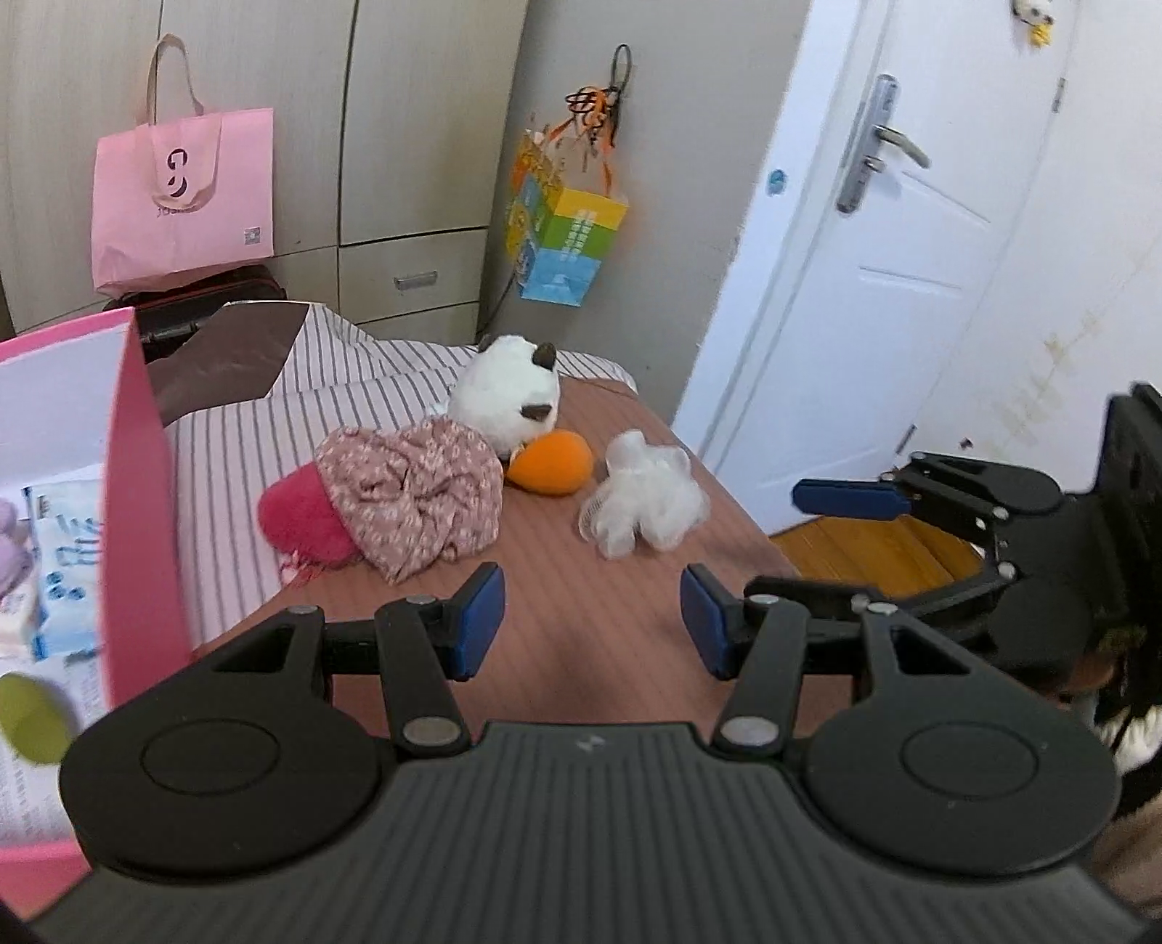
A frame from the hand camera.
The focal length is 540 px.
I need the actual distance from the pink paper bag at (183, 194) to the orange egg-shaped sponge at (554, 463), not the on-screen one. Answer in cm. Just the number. 75.5
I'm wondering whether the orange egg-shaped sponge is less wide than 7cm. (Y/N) Y
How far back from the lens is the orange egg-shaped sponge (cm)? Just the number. 33.1
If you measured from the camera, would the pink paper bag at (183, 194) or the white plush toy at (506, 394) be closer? white plush toy
